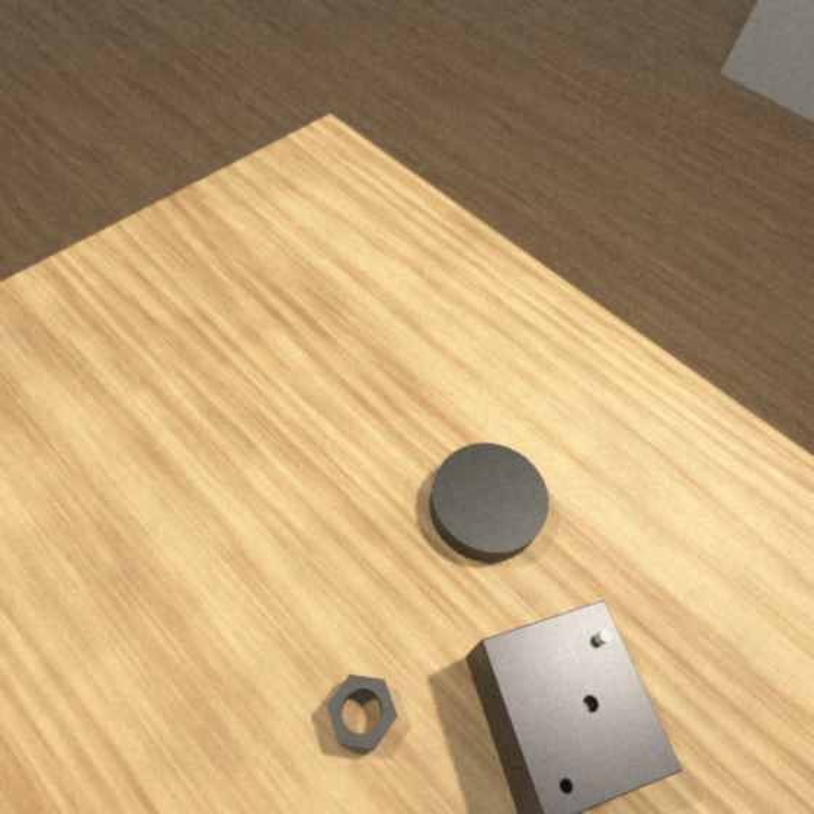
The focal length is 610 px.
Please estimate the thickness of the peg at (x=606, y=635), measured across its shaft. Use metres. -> 0.005
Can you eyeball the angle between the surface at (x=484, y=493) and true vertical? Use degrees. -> 90
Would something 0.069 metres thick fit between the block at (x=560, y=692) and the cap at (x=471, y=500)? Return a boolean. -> False
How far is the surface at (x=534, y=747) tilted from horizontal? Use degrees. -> 0
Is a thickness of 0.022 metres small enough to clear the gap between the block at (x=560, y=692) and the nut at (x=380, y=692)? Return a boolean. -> True
